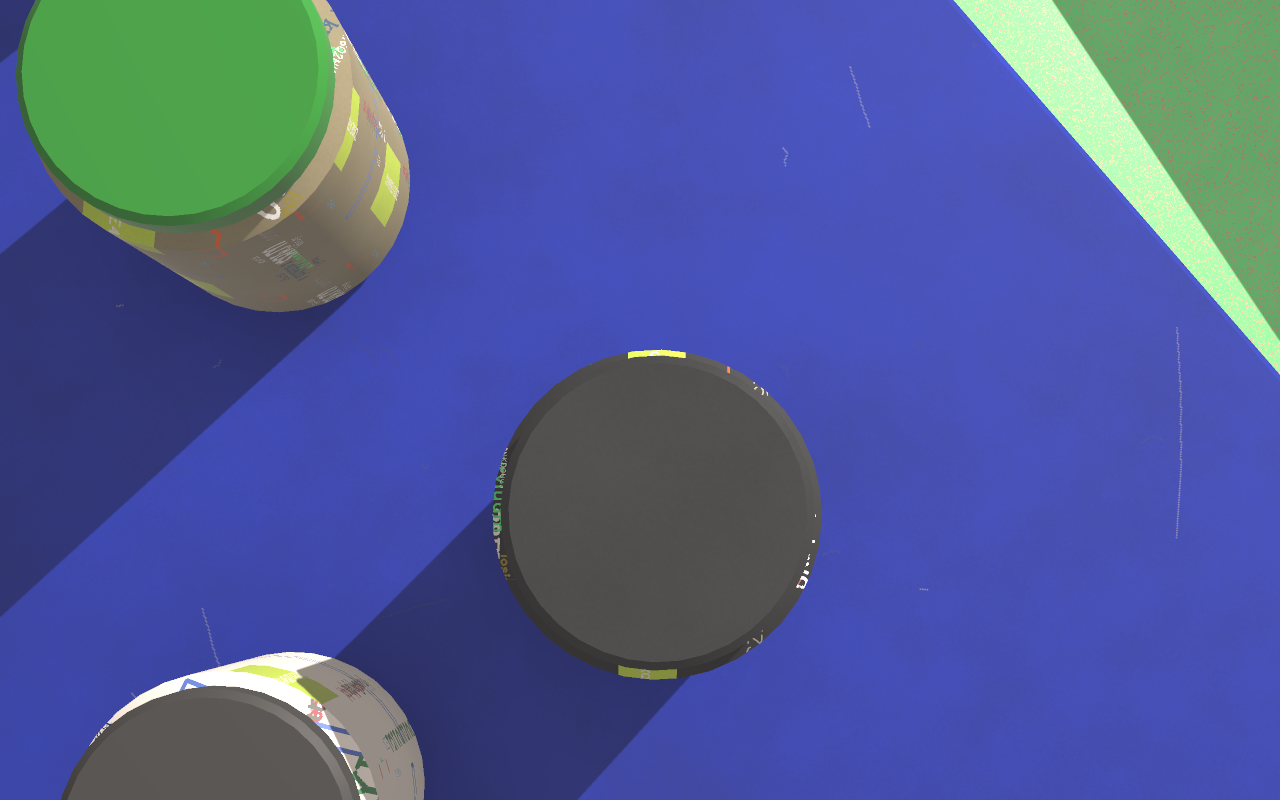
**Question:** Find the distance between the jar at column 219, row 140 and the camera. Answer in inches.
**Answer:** The depth is 18.6 inches.

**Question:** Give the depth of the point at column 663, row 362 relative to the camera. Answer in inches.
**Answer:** Roughly 18.4 inches.

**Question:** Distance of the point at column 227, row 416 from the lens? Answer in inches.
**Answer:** The point at column 227, row 416 sits about 24.3 inches away.

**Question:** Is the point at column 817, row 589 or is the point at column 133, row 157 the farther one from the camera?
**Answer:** The point at column 817, row 589 is further away.

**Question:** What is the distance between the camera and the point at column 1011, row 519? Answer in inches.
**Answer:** That's 24.2 inches.

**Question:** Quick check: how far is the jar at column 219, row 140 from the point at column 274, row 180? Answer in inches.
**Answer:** 0.6 inches or so.

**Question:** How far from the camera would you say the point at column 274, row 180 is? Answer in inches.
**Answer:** I'd say 18.6 inches.

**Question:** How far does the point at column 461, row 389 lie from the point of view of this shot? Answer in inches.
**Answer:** Depth: 24.4 inches.

